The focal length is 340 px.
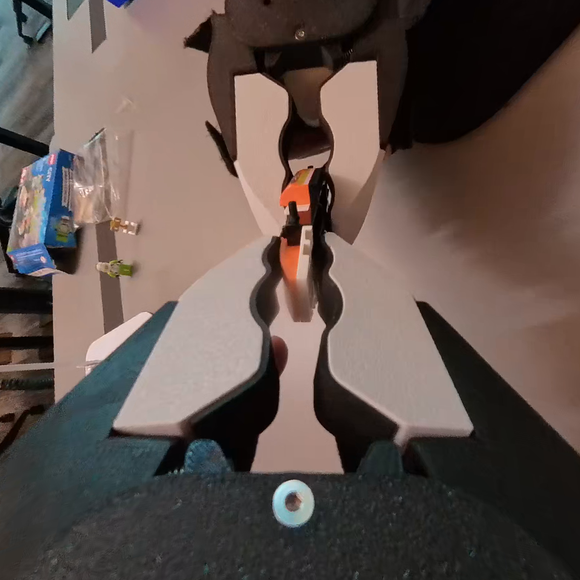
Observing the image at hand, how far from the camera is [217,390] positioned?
0.232 ft

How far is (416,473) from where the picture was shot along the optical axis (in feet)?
0.206

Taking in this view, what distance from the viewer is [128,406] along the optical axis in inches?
2.69

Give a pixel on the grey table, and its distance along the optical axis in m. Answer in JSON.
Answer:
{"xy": [466, 256], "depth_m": 0.245}

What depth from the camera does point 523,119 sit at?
22.9 cm

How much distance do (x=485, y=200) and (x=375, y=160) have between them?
0.446ft

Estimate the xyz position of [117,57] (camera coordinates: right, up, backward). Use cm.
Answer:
(-29.4, 40.0, -57.1)

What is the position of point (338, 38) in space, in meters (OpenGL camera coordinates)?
(0.022, 0.115, -0.148)

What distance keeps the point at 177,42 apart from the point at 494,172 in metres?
0.473

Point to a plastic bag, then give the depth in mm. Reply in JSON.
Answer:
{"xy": [98, 185], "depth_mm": 520}

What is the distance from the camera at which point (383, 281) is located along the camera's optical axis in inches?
3.99

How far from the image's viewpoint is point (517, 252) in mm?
228

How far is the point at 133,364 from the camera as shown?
7.7cm

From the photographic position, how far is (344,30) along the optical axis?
0.478 feet

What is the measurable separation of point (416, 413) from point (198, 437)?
41 mm

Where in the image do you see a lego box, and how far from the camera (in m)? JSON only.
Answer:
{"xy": [41, 212], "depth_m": 0.545}

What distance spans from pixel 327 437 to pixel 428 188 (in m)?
0.221

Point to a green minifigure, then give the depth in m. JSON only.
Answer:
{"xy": [114, 267], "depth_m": 0.460}
